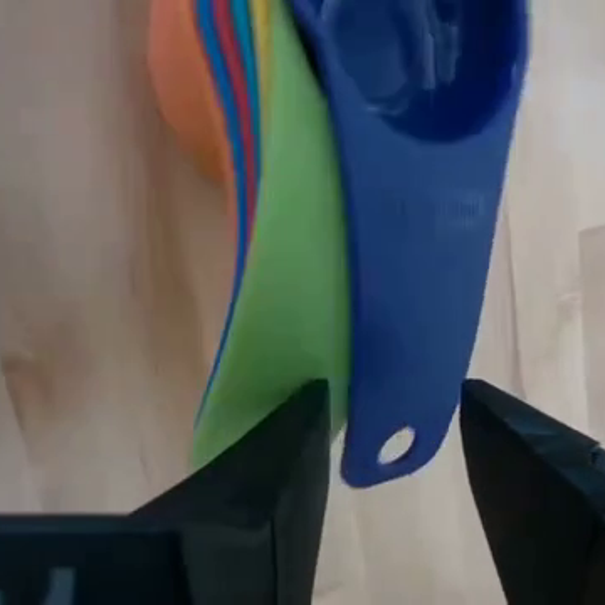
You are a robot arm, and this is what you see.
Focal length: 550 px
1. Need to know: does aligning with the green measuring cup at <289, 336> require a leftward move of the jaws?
yes
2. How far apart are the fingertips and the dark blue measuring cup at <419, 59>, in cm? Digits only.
6.4
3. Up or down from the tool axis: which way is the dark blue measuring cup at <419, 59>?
up
